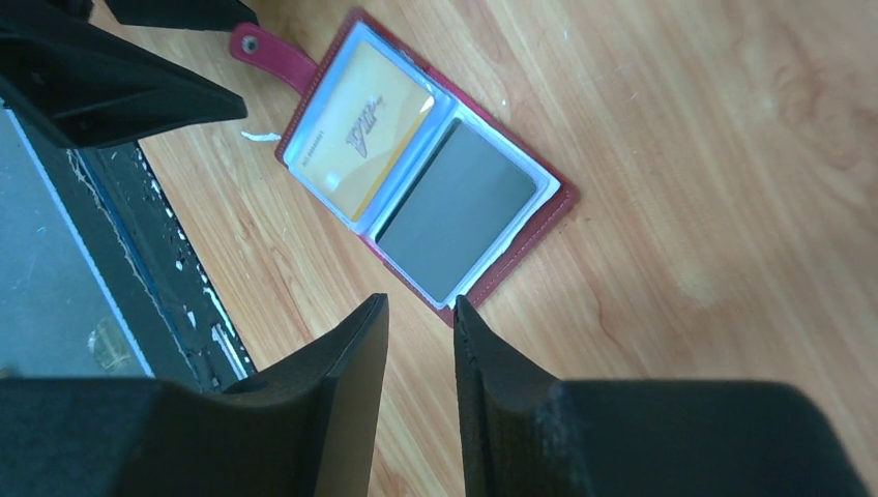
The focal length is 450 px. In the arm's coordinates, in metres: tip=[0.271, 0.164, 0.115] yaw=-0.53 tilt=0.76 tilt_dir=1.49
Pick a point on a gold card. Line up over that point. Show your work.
Gold card: pixel (379, 104)
Where the gripper would land: (491, 253)
Offset right in the image ≈ -0.062 m
Offset up in the image ≈ 0.077 m
Image right, in the arm's axes = (cos(yaw), sin(yaw)) = (cos(-0.53), sin(-0.53)) = (0.863, -0.506)
Image up, in the arm's axes = (-sin(yaw), cos(yaw)) = (0.506, 0.863)
Move = offset right × image right + offset up × image up = -0.062 × (0.863, -0.506) + 0.077 × (0.506, 0.863) = (-0.015, 0.098) m
Target = tip + move = (0.271, 0.164) + (-0.015, 0.098) = (0.256, 0.262) m
Distance to move = √((-0.015)² + 0.098²) = 0.099 m
Lined up already (within 0.02 m)? 0.099 ≥ 0.02, so no
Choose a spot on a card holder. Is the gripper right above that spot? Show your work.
Card holder: pixel (449, 197)
Where the gripper would land: (491, 253)
Offset right in the image ≈ -0.023 m
Offset up in the image ≈ 0.029 m
Image right, in the arm's axes = (cos(yaw), sin(yaw)) = (cos(-0.53), sin(-0.53)) = (0.863, -0.506)
Image up, in the arm's axes = (-sin(yaw), cos(yaw)) = (0.506, 0.863)
Move = offset right × image right + offset up × image up = -0.023 × (0.863, -0.506) + 0.029 × (0.506, 0.863) = (-0.005, 0.037) m
Target = tip + move = (0.271, 0.164) + (-0.005, 0.037) = (0.266, 0.201) m
Distance to move = √((-0.005)² + 0.037²) = 0.037 m
Lined up (within 0.02 m)? 0.037 ≥ 0.02, so no
